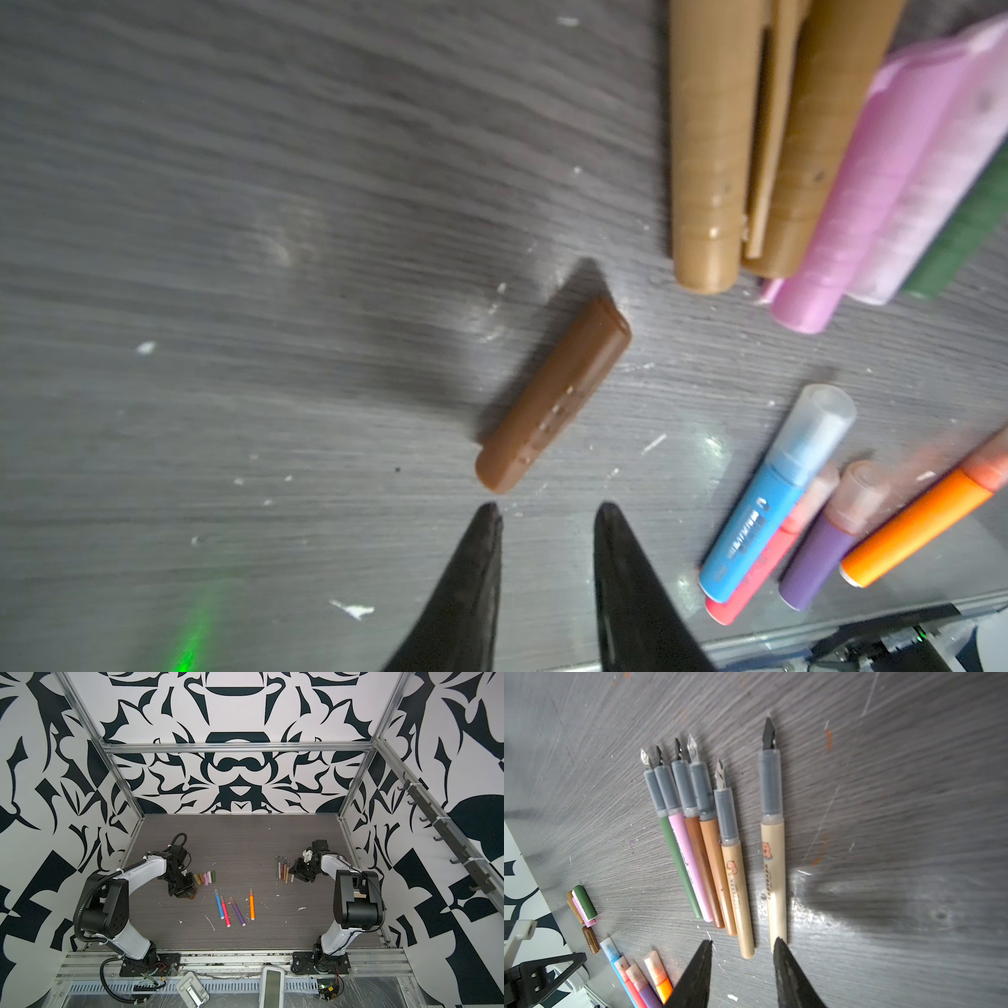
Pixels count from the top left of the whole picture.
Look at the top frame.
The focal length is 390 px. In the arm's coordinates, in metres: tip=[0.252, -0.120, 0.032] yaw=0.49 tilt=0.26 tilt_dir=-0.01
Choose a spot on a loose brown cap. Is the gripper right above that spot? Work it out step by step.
Loose brown cap: at (552, 398)
Spot straight below the gripper: (528, 472)
Offset right in the picture ≈ 0.006 m
Offset up in the picture ≈ 0.025 m
Picture right, in the arm's axes = (cos(yaw), sin(yaw)) = (cos(0.49), sin(0.49)) = (0.882, 0.471)
Picture up, in the arm's axes = (-sin(yaw), cos(yaw)) = (-0.471, 0.882)
Move = offset right × picture right + offset up × picture up = 0.006 × (0.882, 0.471) + 0.025 × (-0.471, 0.882) = (-0.006, 0.025) m
Target = tip + move = (0.252, -0.120) + (-0.006, 0.025) = (0.246, -0.095) m
Length of the move = √((-0.006)² + 0.025²) = 0.026 m
Lined up (within 0.02 m)? 0.026 ≥ 0.02, so no
